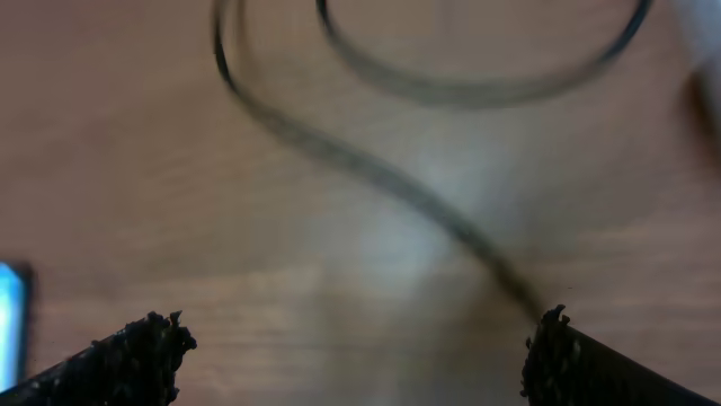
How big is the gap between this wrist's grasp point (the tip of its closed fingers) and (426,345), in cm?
7.7

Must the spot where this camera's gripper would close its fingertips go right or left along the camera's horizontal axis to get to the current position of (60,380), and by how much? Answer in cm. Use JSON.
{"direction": "left", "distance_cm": 4.8}

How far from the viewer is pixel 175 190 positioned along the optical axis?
7.89 inches

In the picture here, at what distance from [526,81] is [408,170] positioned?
0.067m

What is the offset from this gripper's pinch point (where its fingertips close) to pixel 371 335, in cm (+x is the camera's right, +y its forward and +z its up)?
(0.6, 7.1, -2.6)

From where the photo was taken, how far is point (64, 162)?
221 mm

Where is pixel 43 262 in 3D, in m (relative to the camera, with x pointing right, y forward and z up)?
(-0.187, 0.215, -0.036)

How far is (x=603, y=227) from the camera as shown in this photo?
5.89 inches

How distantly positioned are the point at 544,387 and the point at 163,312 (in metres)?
0.181

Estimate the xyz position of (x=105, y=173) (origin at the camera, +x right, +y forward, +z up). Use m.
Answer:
(-0.148, 0.213, 0.017)

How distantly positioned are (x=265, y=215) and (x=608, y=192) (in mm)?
156

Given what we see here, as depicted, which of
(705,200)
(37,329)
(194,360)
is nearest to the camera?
(705,200)

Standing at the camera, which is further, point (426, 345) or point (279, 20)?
point (279, 20)

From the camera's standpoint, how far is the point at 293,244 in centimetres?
18.0

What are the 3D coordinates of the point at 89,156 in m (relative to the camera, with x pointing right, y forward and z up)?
(-0.161, 0.217, 0.027)

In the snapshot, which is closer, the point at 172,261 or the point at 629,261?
the point at 629,261

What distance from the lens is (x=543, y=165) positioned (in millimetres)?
158

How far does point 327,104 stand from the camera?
18.6 cm

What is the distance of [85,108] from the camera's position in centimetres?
22.3

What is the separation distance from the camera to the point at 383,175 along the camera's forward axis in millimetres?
174

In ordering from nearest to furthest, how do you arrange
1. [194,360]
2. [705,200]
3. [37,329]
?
[705,200], [194,360], [37,329]

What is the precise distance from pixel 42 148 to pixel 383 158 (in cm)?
21.7

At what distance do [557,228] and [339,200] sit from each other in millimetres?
97

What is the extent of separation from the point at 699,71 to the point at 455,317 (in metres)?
0.143

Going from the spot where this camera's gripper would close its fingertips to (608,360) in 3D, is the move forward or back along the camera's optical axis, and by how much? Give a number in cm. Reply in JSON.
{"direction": "back", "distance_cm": 2.6}

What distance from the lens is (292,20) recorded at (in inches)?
7.77

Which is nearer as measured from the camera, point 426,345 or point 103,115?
point 426,345
